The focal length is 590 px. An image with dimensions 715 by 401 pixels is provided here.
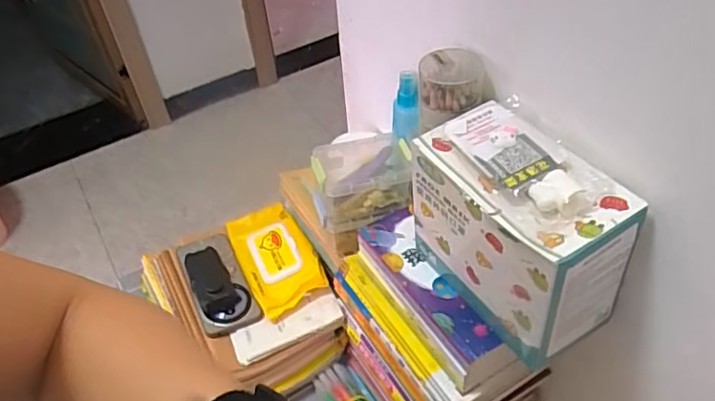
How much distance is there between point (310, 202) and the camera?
83.7cm

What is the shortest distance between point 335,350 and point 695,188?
52.7 cm

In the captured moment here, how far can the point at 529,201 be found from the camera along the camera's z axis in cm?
47.2

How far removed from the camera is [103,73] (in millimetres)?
2150

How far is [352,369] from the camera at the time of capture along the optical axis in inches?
32.52

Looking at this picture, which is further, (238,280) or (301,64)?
(301,64)

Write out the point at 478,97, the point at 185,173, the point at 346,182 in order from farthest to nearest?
the point at 185,173 > the point at 346,182 > the point at 478,97

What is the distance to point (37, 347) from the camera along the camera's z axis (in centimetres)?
29.0

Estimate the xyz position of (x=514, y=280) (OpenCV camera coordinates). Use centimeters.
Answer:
(13.2, 6.7, 49.2)

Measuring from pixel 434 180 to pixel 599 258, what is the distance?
155 mm

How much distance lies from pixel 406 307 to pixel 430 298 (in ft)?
0.126

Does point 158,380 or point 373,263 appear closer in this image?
point 158,380

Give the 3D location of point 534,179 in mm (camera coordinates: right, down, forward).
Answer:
(143, -17, 471)

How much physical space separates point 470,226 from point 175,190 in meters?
1.493

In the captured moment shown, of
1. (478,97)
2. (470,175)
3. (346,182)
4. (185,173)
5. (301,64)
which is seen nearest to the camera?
(470,175)

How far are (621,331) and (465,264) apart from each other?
0.174 m

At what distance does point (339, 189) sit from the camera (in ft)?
2.250

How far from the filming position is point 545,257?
1.446 feet

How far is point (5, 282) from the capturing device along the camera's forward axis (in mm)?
292

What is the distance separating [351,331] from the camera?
79.0 centimetres

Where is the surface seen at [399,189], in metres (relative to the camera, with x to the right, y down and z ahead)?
(0.051, -0.014, 0.719)

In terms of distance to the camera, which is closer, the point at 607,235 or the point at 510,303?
the point at 607,235

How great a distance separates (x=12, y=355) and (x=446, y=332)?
39.6 centimetres
